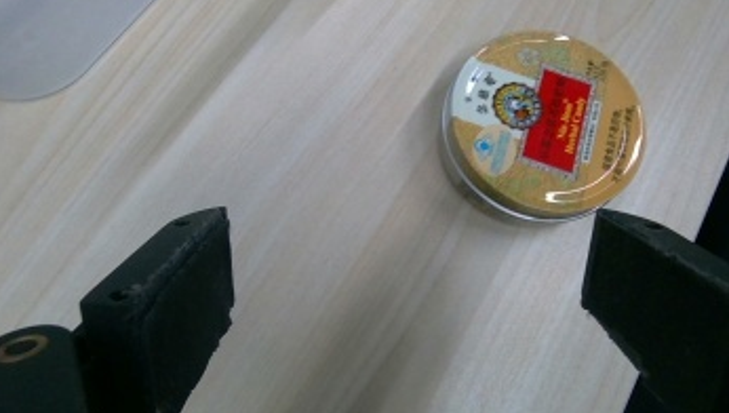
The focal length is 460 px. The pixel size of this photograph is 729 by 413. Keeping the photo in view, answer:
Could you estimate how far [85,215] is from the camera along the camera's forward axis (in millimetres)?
164

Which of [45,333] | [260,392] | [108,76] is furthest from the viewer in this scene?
[108,76]

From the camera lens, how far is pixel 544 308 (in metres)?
0.17

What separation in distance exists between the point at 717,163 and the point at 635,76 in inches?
1.89

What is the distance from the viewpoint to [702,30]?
0.20 m

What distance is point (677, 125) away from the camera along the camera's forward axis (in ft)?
0.61

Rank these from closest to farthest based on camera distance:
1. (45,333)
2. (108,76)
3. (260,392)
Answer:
(45,333) < (260,392) < (108,76)

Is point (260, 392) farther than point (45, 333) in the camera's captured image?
Yes

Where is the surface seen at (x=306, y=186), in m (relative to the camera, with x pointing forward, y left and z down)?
(0.172, 0.022, -0.008)

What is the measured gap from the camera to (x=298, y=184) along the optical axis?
17.2 cm

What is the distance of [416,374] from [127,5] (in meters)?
0.18

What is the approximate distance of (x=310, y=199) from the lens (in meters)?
0.17

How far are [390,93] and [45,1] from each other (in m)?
0.15

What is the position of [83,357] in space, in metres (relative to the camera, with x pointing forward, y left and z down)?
(0.065, 0.040, 0.021)

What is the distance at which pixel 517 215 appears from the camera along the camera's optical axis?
0.16m

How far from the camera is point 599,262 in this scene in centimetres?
9.1

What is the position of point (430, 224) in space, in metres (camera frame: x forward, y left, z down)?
(0.171, -0.025, 0.007)

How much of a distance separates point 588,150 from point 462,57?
0.215 ft

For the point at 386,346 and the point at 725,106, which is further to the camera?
the point at 725,106

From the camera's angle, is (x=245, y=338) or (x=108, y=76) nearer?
(x=245, y=338)

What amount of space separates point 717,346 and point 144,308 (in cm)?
8.2

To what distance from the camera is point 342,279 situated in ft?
0.54

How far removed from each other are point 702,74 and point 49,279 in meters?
0.27
